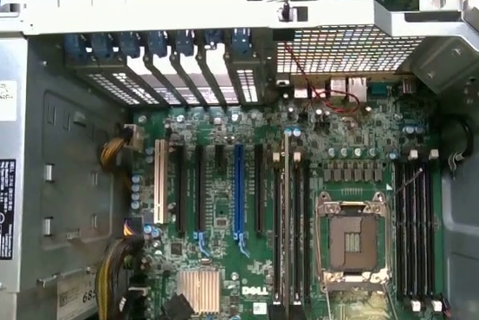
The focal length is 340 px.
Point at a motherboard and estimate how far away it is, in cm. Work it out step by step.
Pixel: (303, 201)
Edge pixels: (144, 224), (441, 219)
Size in the image = sqrt((441 - 144)^2 + (224 - 219)^2) = 297 px
Actual size ≈ 30.8 cm
Depth = focal length * actual size / size in the image = 340 * 30.8 / 297 = 35.3 cm
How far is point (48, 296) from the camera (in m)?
0.244
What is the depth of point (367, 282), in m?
0.340
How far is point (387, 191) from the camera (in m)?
0.351
